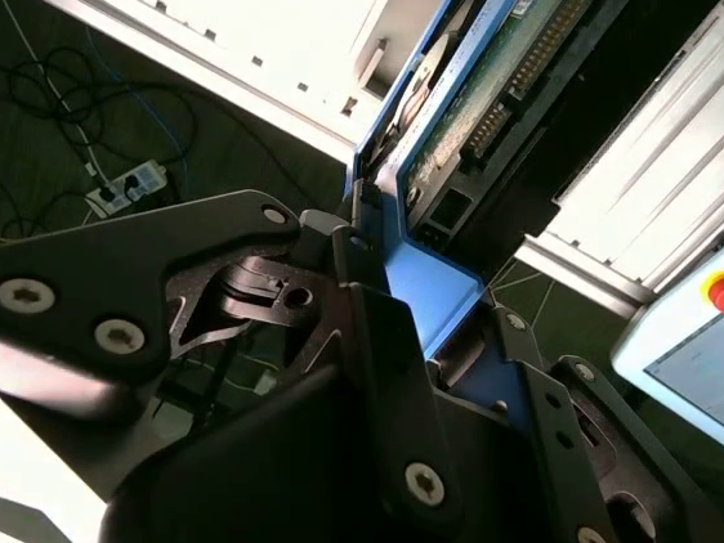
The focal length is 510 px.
<question>What's the camera's distance to the spot at (267, 353)?
Options: 1626 millimeters | 799 millimeters</question>
<answer>1626 millimeters</answer>
<question>77 millimeters: is the disk at (474, 92) farther than that from the camera?
Options: No | Yes</question>
<answer>Yes</answer>
<question>Distance from camera: which is greater, the spot at (436, 475) or the spot at (232, 166)?
Options: the spot at (436, 475) | the spot at (232, 166)</question>
<answer>the spot at (232, 166)</answer>
<question>Tell me if the spot at (472, 481) is farther away than the spot at (333, 18).
Options: No | Yes</question>
<answer>No</answer>
<question>What depth does the camera see the spot at (497, 210) at?
Options: 123 millimeters | 49 millimeters | 78 millimeters | 31 millimeters</question>
<answer>123 millimeters</answer>
<question>What's the camera's distance to the spot at (657, 16)?
Options: 38 millimeters | 100 millimeters | 62 millimeters</question>
<answer>100 millimeters</answer>
